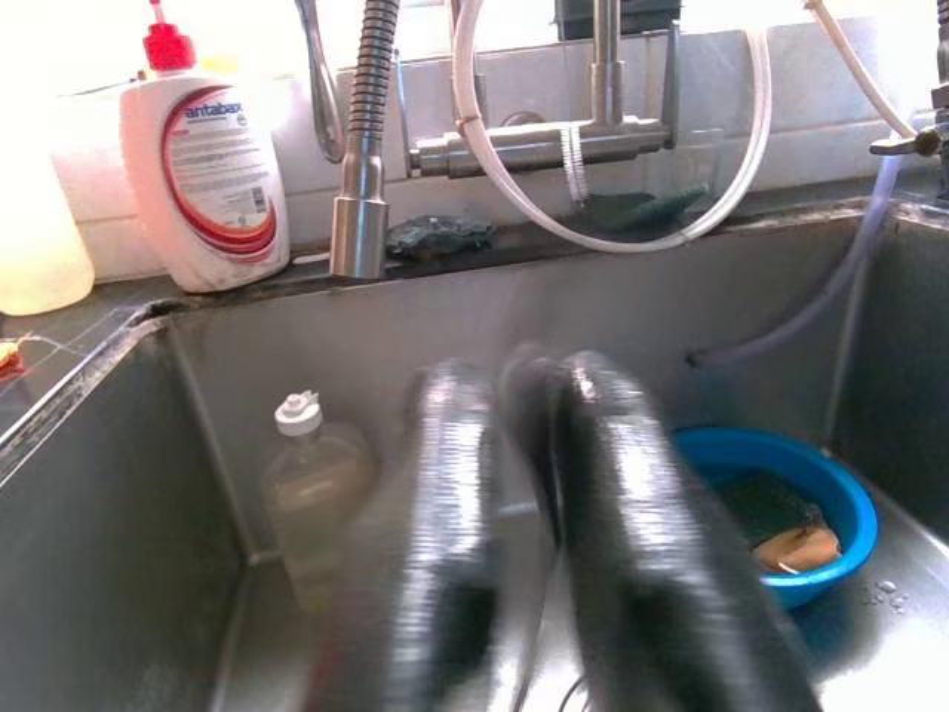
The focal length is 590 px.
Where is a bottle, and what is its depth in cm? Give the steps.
Location: (202, 171)
Endpoints: (124, 163), (258, 124)
Apparent span = √((258 - 124)² + (163 - 124)²) = 140 px
Real span ≈ 8.6 cm
Distance = focal length · real span / apparent span = 590 · 8.6 / 140 = 36.2 cm
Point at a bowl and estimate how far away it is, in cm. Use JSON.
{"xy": [719, 453], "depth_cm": 48.6}
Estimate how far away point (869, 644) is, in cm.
37.6
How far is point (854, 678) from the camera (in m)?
0.357
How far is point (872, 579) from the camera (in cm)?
41.5
